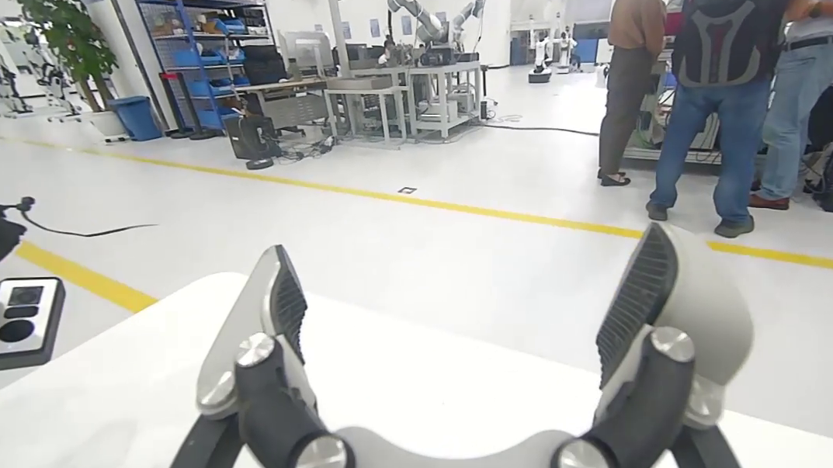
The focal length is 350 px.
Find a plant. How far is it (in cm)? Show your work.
Pixel: (48, 2)
Edge pixels: (51, 48), (91, 19)
Apparent size = sqrt((91 - 51)^2 + (48 - 19)^2) = 49 px
Physical size ≈ 52.5 cm
Distance from the camera = focal length * physical size / apparent size = 350 * 52.5 / 49 = 375.0 cm
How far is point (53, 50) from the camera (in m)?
3.860
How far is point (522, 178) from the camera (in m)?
2.887
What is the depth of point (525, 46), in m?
5.868
